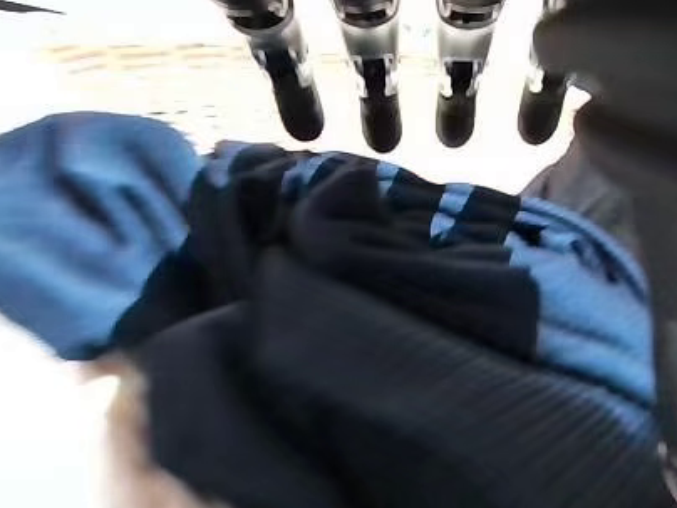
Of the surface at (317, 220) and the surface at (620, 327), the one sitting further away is the surface at (317, 220).
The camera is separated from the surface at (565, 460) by 12 cm.
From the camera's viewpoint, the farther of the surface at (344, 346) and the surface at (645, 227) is the surface at (344, 346).
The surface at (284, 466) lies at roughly 13 cm from the camera.
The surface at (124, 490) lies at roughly 14 cm from the camera.
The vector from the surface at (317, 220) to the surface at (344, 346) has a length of 4 cm.
